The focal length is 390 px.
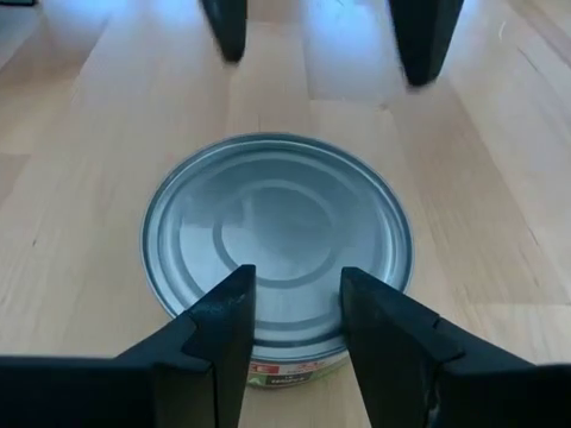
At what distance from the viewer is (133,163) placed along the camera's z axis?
0.170m

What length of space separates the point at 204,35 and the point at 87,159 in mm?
127

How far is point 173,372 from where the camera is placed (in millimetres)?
36

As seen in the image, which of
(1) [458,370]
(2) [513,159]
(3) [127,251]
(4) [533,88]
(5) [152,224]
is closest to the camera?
(1) [458,370]

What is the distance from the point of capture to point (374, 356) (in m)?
0.083

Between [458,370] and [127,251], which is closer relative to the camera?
[458,370]

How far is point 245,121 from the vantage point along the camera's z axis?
0.195 meters

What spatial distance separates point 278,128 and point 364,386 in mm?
135

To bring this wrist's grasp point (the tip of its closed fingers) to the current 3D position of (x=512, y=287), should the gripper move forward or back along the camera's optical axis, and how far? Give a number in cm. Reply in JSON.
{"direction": "forward", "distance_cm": 3.8}

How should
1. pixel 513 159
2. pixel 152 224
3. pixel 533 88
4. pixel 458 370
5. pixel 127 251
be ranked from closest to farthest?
pixel 458 370 < pixel 152 224 < pixel 127 251 < pixel 513 159 < pixel 533 88

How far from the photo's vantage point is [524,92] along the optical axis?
0.772 ft

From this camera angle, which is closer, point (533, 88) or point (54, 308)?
point (54, 308)

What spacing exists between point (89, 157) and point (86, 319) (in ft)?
0.261

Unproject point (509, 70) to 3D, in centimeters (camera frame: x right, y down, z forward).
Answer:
(14.0, -9.0, 24.9)

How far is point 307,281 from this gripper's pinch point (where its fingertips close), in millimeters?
3

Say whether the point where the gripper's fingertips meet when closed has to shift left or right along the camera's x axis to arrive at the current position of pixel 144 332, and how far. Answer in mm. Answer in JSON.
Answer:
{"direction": "left", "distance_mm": 50}

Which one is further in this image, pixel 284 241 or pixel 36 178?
pixel 36 178

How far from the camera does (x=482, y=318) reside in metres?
0.138

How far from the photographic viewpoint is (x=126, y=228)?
0.148 metres

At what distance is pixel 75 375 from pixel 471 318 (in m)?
0.136

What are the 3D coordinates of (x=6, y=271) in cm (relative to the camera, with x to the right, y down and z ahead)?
(-10.0, 2.1, 13.1)

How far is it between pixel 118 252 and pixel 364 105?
14.7cm

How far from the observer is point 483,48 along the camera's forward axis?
267 millimetres

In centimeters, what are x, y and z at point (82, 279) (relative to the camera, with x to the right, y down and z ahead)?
(-7.2, 2.4, 13.2)

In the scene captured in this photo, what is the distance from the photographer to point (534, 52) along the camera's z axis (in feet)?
0.877

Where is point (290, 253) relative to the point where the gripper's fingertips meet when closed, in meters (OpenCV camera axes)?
(-0.002, -0.009, 0.005)

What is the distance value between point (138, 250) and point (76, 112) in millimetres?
94
